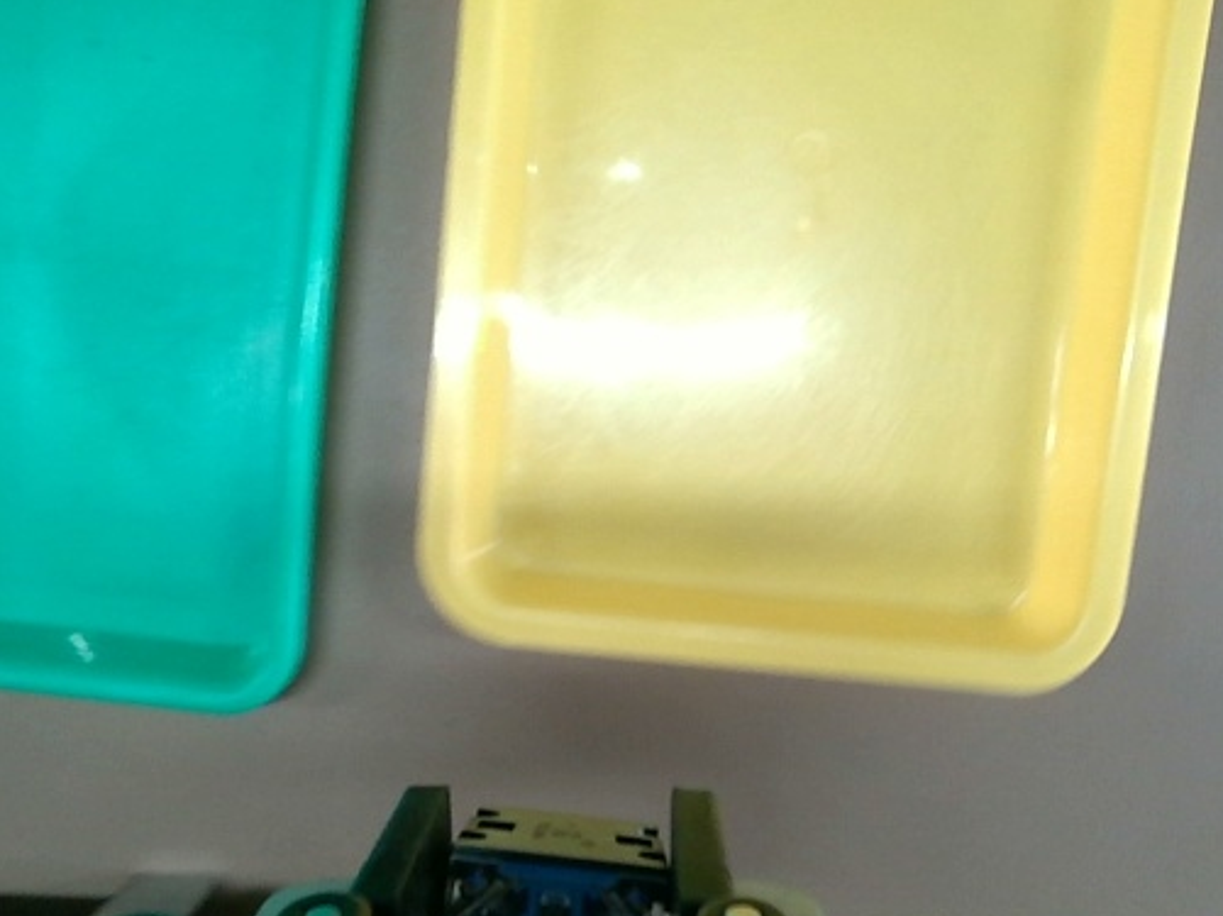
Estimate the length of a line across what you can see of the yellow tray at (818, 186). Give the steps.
True size ≈ 26.4 cm
Opposite edges: (445, 244), (1165, 307)
Apparent size = √((1165 - 445)² + (307 - 244)²) = 723 px
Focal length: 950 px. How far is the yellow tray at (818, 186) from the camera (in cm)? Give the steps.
Distance = focal length × true size / apparent size = 950 × 26.4 / 723 = 34.7 cm
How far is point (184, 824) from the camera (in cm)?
38.5
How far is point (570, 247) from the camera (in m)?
0.366
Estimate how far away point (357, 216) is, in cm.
36.5
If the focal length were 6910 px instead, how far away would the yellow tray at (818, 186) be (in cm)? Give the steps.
Distance = focal length × true size / apparent size = 6910 × 26.4 / 723 = 252.3 cm
